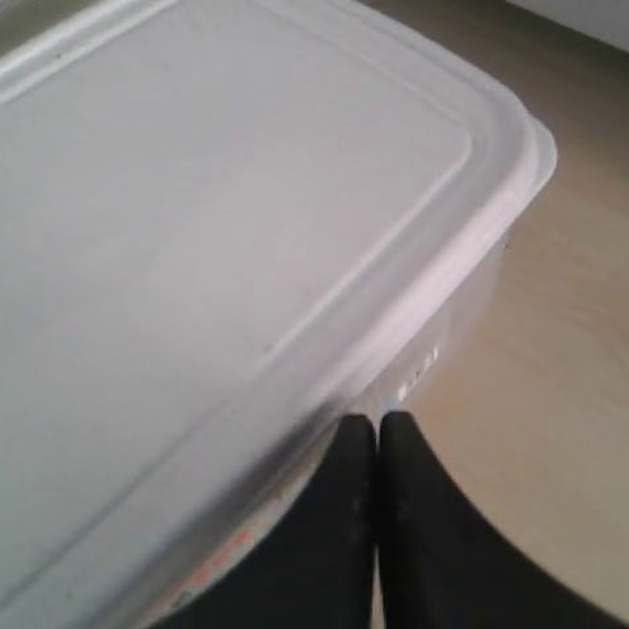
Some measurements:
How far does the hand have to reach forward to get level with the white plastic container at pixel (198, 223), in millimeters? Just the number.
41
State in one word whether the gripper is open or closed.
Closed
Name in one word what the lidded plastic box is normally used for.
Storage
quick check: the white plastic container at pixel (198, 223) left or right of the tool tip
left
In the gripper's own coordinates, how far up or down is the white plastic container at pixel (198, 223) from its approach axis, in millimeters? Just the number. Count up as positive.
+34
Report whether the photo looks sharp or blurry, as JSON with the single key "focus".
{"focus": "blurry"}
